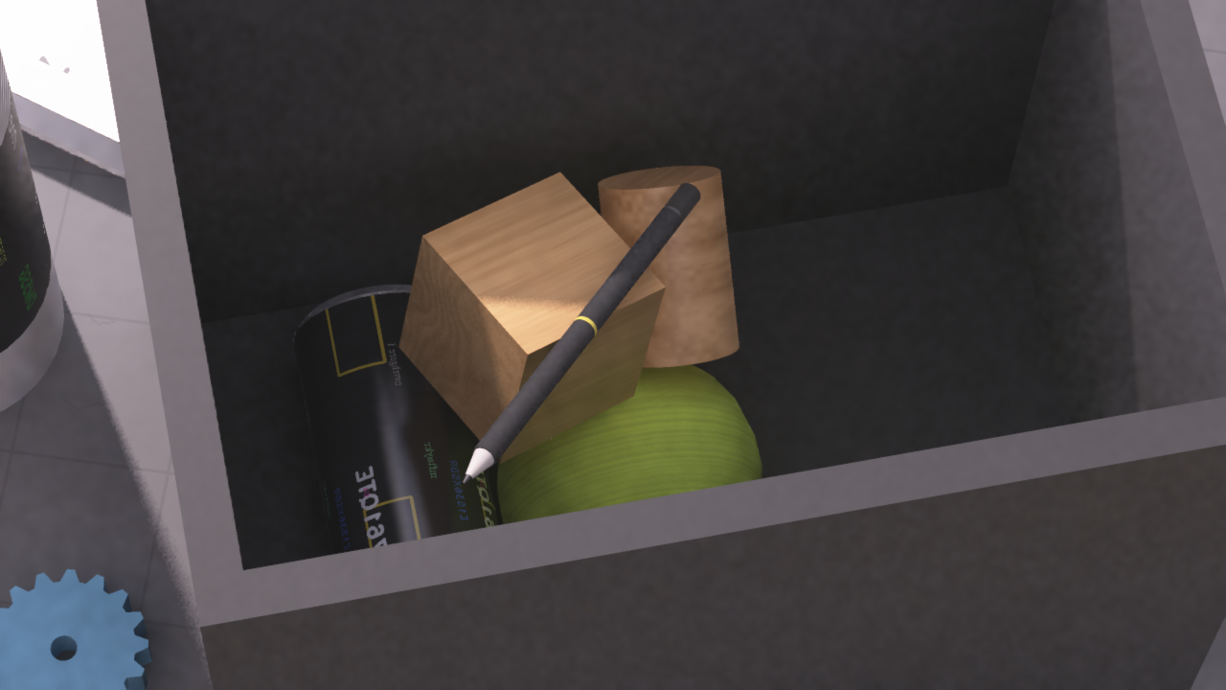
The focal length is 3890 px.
The distance between the lens and the pen at pixel column 581, row 331 is 112 cm.
The straight-line distance between the pen at pixel column 581, row 331 and the cylinder at pixel column 681, row 262 is 7 cm.
The distance separating the spot at pixel column 569, row 145 and the cube at pixel column 521, row 309 is roughly 10 cm.
The distance between the lens and the spot at pixel column 488, row 390 is 115 cm.
The depth of the spot at pixel column 569, row 145 is 122 cm.
The z-distance from the camera to the cylinder at pixel column 681, row 262 is 117 cm.
From the lens, the cube at pixel column 521, row 309 is about 113 cm away.
Measured point to point, the spot at pixel column 488, row 390 and the spot at pixel column 1111, row 411 are 20 cm apart.
